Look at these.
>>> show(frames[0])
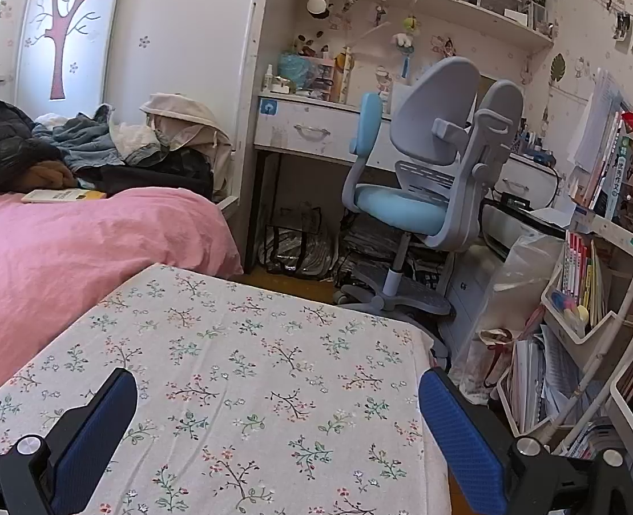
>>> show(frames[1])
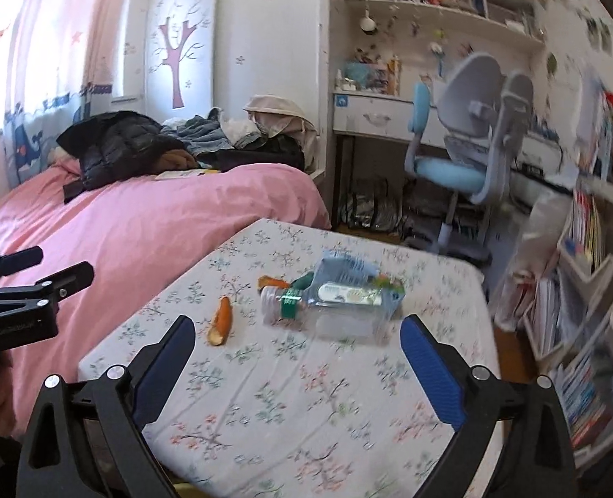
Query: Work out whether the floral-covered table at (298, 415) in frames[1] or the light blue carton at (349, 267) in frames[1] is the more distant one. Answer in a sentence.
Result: As for the floral-covered table at (298, 415) in frames[1] and the light blue carton at (349, 267) in frames[1], the farther away is the light blue carton.
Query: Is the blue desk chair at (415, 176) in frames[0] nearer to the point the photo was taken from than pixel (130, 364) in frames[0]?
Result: No
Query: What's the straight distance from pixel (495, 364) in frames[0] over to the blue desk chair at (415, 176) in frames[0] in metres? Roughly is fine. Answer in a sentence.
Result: Pixel (495, 364) in frames[0] and the blue desk chair at (415, 176) in frames[0] are 0.60 m apart.
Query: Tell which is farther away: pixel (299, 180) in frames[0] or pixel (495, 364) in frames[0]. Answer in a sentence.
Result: Of pixel (299, 180) in frames[0] and pixel (495, 364) in frames[0], the more remote from the camera is pixel (299, 180) in frames[0].
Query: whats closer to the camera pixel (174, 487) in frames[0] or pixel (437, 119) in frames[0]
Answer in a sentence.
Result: Between pixel (174, 487) in frames[0] and pixel (437, 119) in frames[0], the one that comes first in depth is pixel (174, 487) in frames[0].
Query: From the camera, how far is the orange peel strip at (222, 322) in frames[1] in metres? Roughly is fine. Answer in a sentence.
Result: Relative to the camera, the orange peel strip at (222, 322) in frames[1] sits at a depth of 0.31 m.
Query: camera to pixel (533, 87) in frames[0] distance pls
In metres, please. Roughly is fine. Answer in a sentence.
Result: In camera coordinates, pixel (533, 87) in frames[0] has a depth of 1.35 m.
